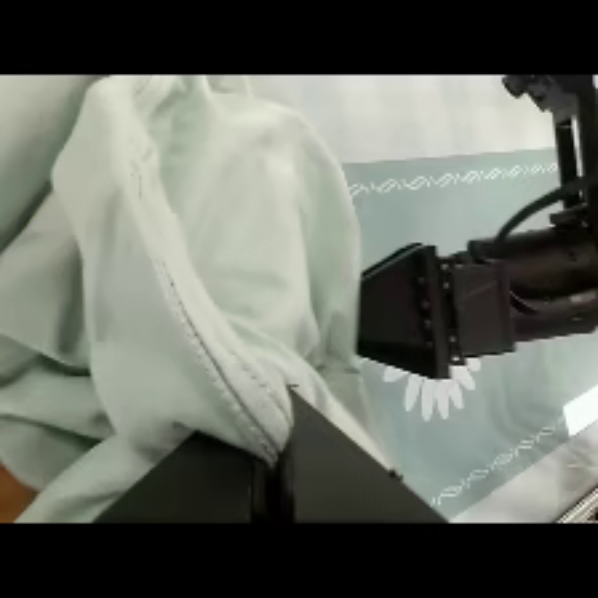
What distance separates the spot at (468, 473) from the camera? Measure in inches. 18.5 inches
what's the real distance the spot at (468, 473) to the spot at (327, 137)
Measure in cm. 26.2 centimetres
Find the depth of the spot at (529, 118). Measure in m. 0.589 metres
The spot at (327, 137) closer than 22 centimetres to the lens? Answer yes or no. no
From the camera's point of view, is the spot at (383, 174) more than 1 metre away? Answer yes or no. no
